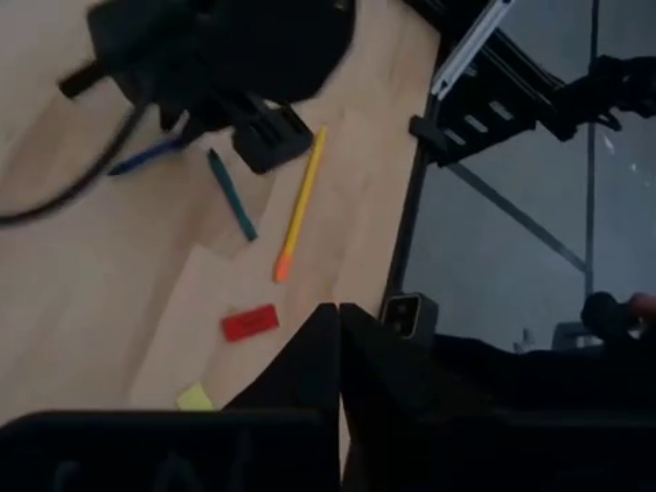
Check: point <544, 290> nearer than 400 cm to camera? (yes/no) Yes.
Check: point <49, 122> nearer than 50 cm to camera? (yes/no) Yes.
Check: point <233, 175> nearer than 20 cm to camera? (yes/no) No.
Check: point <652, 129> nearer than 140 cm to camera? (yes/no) No.
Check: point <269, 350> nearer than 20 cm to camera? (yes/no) No.
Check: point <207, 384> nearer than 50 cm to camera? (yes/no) Yes.
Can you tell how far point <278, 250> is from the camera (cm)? Roughly 40.1 cm.
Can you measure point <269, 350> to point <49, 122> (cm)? Roughly 24.7 cm.
